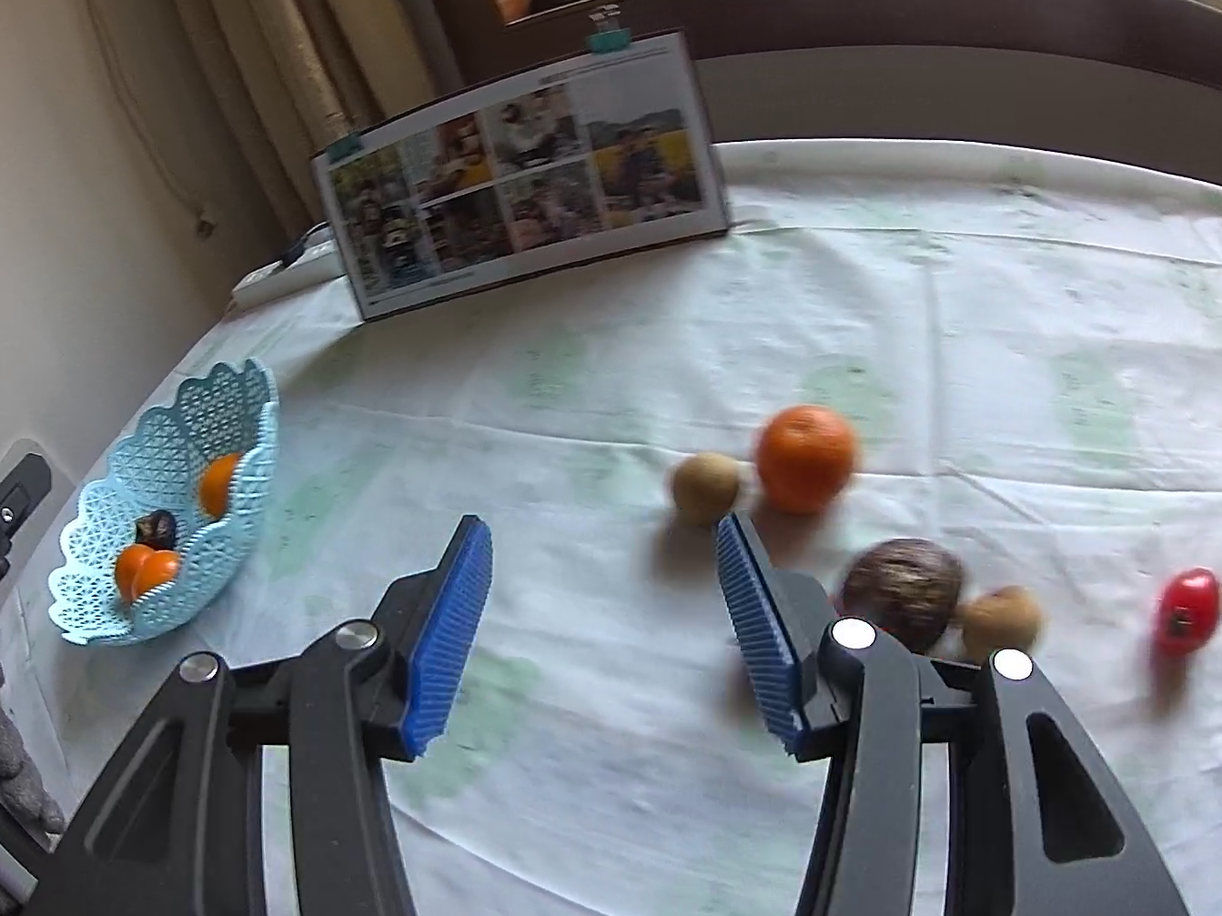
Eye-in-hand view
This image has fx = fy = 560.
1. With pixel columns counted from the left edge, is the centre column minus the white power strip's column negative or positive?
Positive
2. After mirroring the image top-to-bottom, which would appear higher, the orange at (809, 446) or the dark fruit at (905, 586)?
The dark fruit
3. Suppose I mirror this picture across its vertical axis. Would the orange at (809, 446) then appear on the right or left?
Left
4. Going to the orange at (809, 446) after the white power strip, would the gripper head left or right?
Right
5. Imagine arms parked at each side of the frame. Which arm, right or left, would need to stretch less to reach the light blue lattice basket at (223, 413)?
Left
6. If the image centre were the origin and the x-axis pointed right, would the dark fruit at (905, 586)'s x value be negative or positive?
Positive
